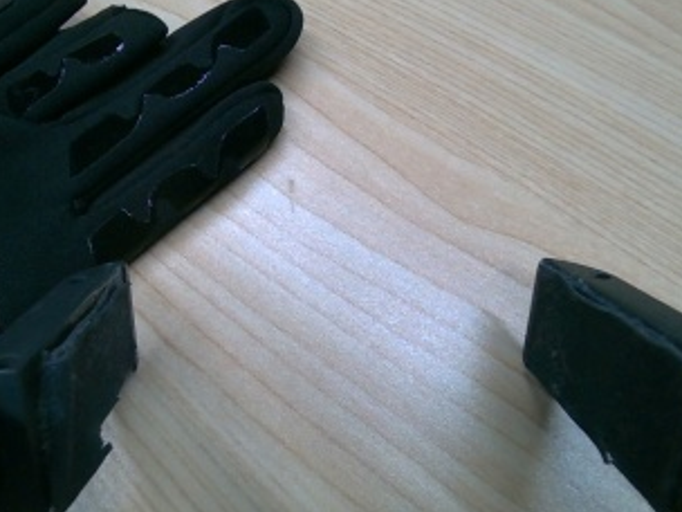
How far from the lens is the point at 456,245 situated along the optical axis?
119 millimetres

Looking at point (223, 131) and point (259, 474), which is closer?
point (259, 474)

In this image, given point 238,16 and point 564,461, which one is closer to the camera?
point 564,461

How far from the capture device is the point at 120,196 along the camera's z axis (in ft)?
0.359

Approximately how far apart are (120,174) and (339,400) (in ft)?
0.243

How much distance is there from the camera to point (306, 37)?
149 mm

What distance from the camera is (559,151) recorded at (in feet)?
0.446

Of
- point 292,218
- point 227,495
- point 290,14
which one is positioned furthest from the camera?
point 290,14

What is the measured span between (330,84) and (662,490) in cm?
11.7

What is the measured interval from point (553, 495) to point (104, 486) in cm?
8.4

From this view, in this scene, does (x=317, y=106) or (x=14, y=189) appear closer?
(x=14, y=189)

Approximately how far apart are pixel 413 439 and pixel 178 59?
0.112 metres

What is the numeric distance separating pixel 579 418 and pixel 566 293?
0.020 meters

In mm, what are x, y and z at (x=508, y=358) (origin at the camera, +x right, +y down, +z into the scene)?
(35, 22, 108)

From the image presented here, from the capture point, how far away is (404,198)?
0.124 metres

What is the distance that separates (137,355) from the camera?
0.326ft

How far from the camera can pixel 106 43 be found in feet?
0.421

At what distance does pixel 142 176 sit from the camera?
4.43 inches

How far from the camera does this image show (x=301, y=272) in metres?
0.112

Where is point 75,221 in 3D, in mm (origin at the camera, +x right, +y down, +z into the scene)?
(-61, -8, 106)

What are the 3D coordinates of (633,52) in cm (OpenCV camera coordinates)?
(8.8, -6.2, 15.8)

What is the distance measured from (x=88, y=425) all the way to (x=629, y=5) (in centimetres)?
19.6

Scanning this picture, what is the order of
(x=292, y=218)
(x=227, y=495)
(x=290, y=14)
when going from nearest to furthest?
(x=227, y=495)
(x=292, y=218)
(x=290, y=14)
